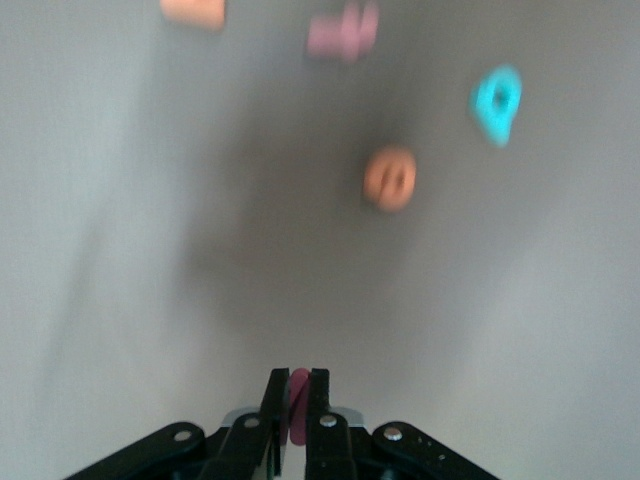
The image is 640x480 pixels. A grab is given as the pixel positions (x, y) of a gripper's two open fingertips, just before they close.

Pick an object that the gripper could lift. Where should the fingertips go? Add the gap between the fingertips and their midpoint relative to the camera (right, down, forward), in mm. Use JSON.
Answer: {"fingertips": [[455, 92], [524, 114]], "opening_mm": 47, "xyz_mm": [93, -78, 213]}

